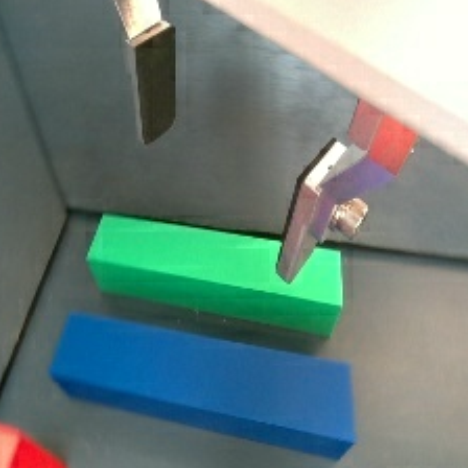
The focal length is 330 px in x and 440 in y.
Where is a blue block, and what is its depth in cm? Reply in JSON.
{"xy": [278, 398], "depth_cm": 20.4}
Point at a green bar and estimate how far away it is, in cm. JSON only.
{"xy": [232, 274], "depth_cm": 24.9}
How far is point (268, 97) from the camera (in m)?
0.288
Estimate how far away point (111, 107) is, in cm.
31.6
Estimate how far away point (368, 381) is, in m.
0.241
